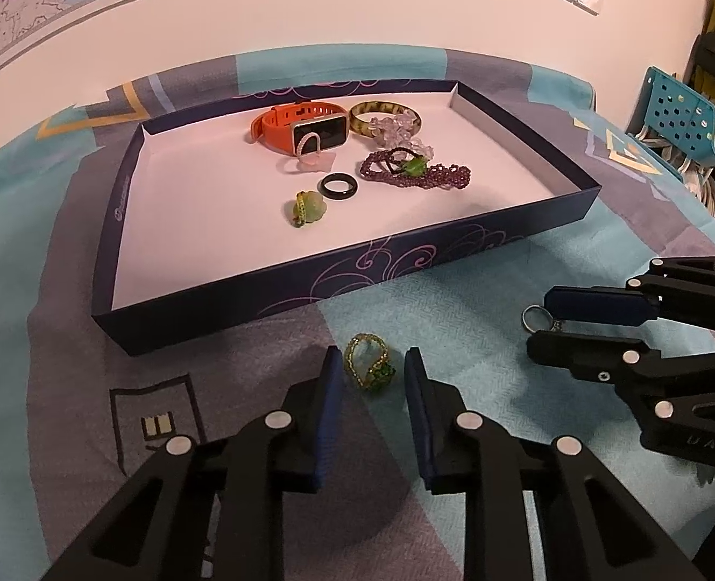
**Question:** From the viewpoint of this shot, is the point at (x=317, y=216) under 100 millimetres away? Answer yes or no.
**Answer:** no

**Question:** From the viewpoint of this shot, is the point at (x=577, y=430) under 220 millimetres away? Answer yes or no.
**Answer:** yes

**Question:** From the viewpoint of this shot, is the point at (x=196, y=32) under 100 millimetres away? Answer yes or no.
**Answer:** no

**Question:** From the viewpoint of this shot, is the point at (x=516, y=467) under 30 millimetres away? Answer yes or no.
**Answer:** no

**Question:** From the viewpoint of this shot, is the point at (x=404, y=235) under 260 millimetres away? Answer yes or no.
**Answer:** yes

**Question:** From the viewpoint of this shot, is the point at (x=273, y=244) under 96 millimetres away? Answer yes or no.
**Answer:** no

